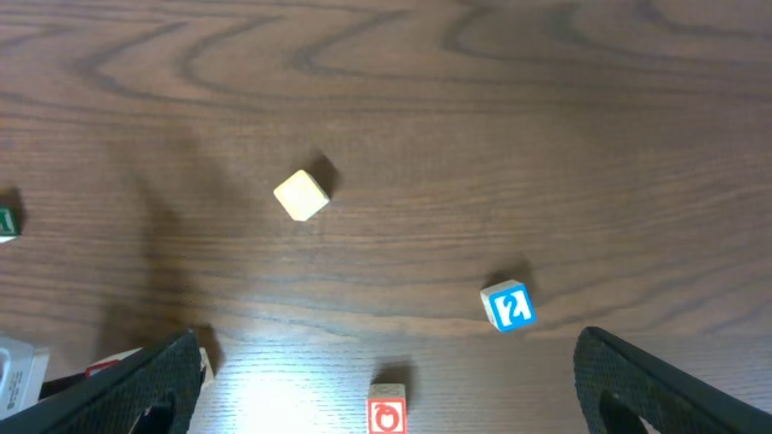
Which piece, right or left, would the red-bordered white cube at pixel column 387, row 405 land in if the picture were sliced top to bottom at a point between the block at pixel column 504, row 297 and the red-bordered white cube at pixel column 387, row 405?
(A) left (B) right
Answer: (A) left
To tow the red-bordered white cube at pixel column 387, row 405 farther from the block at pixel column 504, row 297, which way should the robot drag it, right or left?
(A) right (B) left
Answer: (B) left
